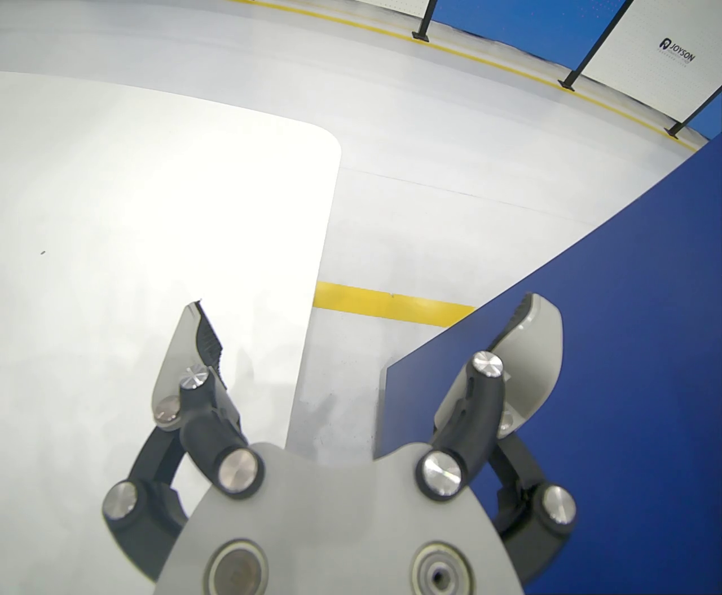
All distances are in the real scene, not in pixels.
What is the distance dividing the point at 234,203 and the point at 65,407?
20.6 cm

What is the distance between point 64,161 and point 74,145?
2.5 cm

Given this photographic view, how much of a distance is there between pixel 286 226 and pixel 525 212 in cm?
139.7

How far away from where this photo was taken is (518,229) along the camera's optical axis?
1.206m

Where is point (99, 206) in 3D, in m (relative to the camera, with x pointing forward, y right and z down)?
(0.238, -0.232, -0.075)

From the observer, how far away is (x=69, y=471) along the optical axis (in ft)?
0.491

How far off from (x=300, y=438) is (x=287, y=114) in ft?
4.573

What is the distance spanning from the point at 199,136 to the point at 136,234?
0.476 feet

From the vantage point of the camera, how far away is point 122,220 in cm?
23.6

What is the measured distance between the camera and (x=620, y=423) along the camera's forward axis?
16.0 centimetres

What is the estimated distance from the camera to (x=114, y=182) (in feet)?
0.829

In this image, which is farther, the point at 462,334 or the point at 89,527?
the point at 462,334

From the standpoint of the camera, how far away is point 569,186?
147.2cm

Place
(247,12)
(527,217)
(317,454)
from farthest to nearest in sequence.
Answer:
(247,12) → (527,217) → (317,454)

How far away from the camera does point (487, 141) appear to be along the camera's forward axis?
5.015 ft

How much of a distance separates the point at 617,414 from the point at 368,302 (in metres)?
0.738

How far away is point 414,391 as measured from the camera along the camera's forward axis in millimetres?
541

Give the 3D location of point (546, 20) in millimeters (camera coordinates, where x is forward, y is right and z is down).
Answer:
(1867, 1530, -2089)

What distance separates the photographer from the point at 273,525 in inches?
2.00

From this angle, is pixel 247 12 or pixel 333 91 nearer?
pixel 333 91

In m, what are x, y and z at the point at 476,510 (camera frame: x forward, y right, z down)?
(0.054, 0.026, 0.047)

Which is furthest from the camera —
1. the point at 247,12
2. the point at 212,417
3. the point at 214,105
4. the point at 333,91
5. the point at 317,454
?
the point at 247,12

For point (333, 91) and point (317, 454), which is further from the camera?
point (333, 91)
